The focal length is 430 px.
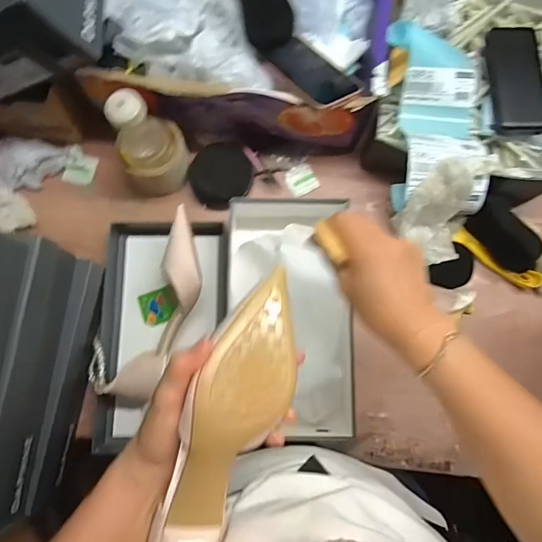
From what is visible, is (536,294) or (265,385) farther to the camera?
(536,294)

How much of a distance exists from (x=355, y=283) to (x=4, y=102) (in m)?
0.501

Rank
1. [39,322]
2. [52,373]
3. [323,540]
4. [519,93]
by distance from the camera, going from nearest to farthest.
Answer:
[323,540]
[39,322]
[52,373]
[519,93]

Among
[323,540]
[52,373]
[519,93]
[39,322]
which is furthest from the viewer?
[519,93]

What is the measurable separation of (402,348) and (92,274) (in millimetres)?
393

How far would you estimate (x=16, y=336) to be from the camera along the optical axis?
0.429 m

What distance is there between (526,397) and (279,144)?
1.539 feet

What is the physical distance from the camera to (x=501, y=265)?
1.994ft

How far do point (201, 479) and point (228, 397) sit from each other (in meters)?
0.071

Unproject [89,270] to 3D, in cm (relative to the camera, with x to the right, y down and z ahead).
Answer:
(-22.6, -0.2, 53.3)

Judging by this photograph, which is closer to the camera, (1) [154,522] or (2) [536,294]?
(1) [154,522]

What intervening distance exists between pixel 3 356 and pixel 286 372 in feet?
0.935

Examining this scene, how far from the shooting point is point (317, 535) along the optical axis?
12.28 inches

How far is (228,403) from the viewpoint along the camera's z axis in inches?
12.05

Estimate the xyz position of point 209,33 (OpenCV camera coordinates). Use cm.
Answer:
(-7.9, -30.2, 53.2)

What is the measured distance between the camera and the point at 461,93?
593mm

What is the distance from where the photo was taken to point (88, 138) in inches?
25.52

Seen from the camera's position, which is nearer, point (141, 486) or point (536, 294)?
point (141, 486)

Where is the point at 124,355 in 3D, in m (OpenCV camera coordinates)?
(-0.203, 0.116, 0.601)

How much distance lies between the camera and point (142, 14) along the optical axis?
52.3cm

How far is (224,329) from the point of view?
323mm

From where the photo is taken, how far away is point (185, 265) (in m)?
0.545

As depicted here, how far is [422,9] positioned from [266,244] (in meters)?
0.406
